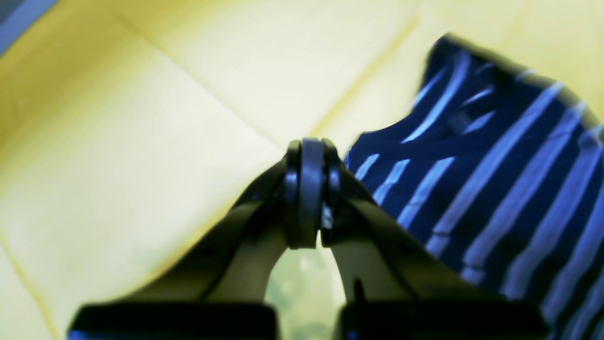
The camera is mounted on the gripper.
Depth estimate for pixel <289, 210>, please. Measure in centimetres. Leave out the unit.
10.1
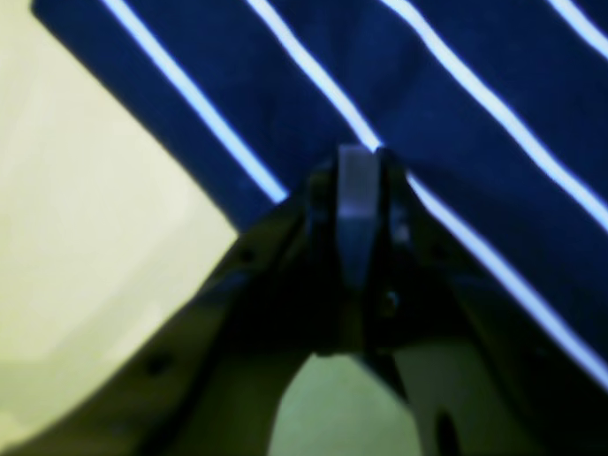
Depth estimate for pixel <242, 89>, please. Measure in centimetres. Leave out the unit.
13.6
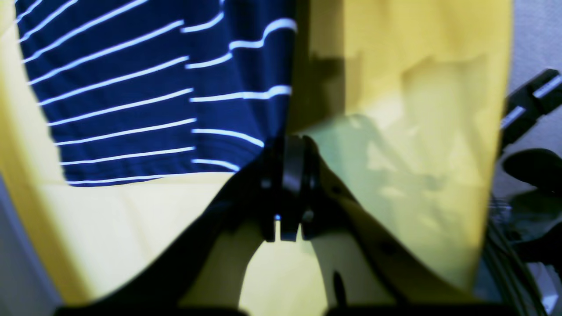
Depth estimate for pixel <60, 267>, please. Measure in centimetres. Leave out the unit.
41.3
